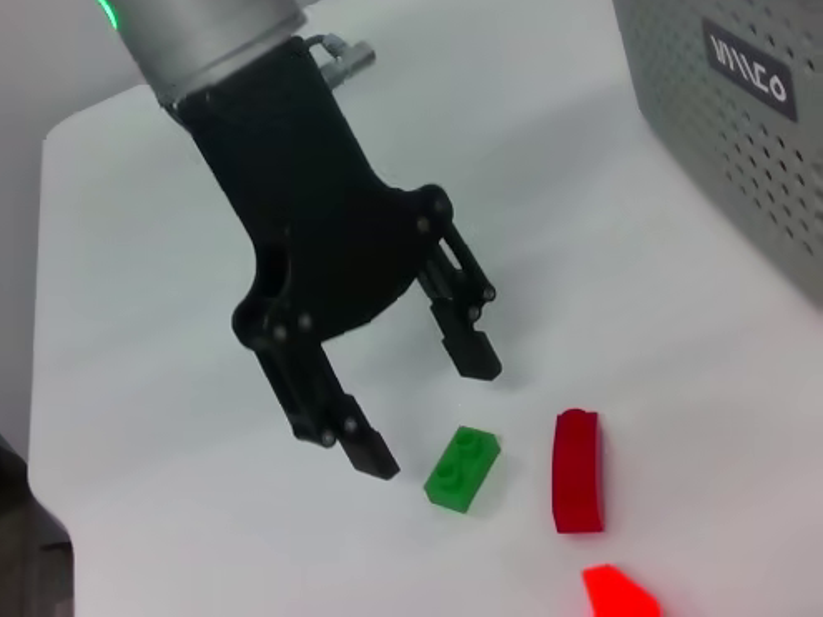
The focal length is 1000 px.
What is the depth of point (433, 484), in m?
0.379
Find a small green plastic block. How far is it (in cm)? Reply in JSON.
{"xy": [461, 464], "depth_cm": 38.1}
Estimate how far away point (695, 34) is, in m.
0.377
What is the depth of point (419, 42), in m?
0.671
